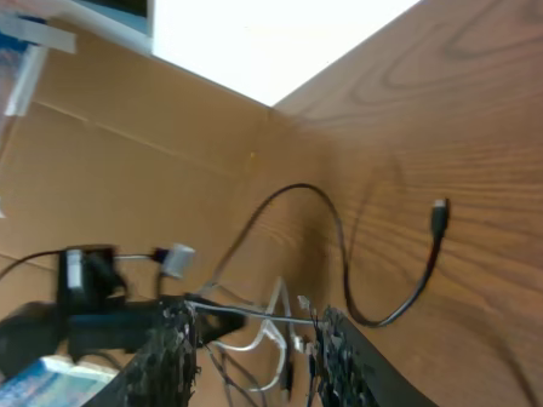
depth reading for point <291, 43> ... 28.9 in
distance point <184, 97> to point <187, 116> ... 2.1 in
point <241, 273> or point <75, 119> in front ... point <241, 273>
